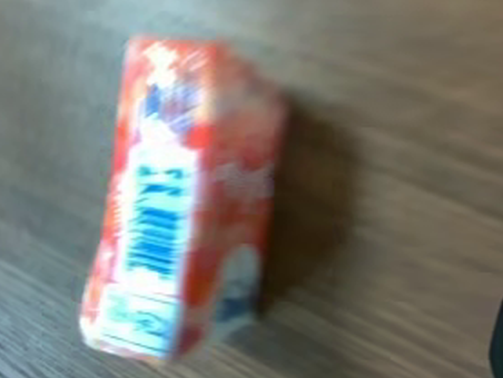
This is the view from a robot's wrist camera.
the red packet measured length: 72 millimetres.
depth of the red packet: 129 millimetres.
